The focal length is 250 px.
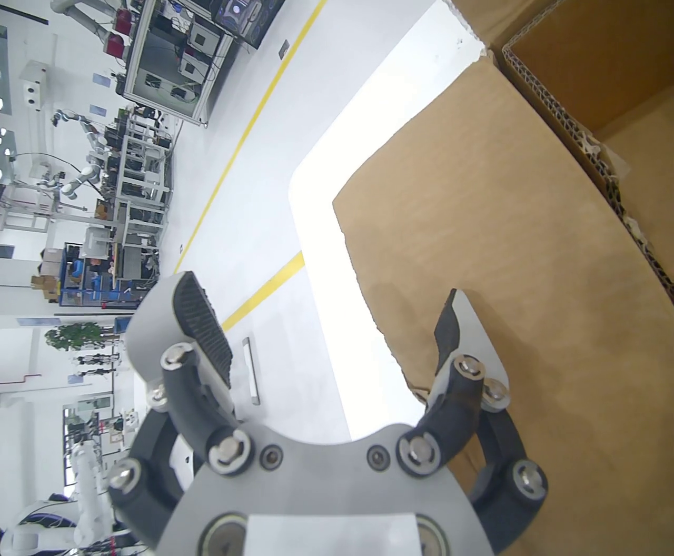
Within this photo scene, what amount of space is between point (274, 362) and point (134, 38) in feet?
10.454

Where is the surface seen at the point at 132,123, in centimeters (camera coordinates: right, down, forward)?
(-360.7, -289.5, 439.7)

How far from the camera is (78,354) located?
4.899m

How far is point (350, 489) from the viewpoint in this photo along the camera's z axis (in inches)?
2.06

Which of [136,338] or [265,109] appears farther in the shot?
[265,109]

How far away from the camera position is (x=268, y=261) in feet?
5.764

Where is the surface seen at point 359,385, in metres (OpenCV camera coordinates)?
(0.047, 0.154, 0.369)

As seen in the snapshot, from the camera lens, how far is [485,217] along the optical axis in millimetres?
120

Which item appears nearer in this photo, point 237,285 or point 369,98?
point 369,98

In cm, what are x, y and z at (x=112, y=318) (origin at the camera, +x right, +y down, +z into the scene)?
(-469.4, 82.4, 528.8)

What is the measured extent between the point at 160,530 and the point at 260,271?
6.046ft

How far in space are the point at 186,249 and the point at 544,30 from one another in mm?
3788

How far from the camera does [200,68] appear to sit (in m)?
2.445

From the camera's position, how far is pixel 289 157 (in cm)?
164.3

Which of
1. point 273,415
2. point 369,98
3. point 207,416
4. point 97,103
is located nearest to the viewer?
point 207,416

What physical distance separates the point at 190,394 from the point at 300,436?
1.594 meters

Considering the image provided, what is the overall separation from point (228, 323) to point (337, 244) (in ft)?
6.634

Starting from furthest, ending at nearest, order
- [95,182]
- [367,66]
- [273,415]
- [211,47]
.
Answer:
1. [95,182]
2. [211,47]
3. [273,415]
4. [367,66]

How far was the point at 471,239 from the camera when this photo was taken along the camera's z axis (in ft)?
0.407

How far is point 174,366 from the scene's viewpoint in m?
0.072

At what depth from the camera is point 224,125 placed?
99.69 inches

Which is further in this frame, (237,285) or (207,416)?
(237,285)

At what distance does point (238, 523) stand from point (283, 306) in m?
1.583
